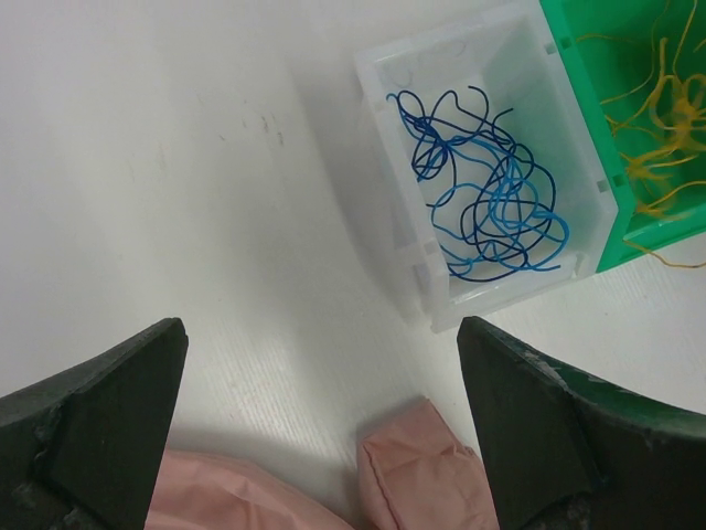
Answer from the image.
For my depth test, please say which of pixel [538, 372] and the crumpled pink cloth at [427, 476] is the farther object.
Answer: The crumpled pink cloth at [427, 476]
is the camera less than 20 centimetres away from pixel [180, 210]
Answer yes or no.
Answer: No
Estimate the distance that separates the crumpled pink cloth at [427, 476] and pixel [180, 210]. Roughly is fine. Spell it out.
Answer: Twenty-six centimetres
Given 20 centimetres, is pixel [673, 52] nearer the camera than that? Answer yes or no.
Answer: No
So how far away from us is pixel [159, 187] in this picture? Roughly is fine. Spell it out.
Answer: Thirty-four centimetres
I need to know if pixel [585, 194] is closer than 71 centimetres to the camera. Answer yes or no.
Answer: Yes
Would you say pixel [464, 495] sits under 68 centimetres away from the camera? Answer yes or no.
Answer: Yes
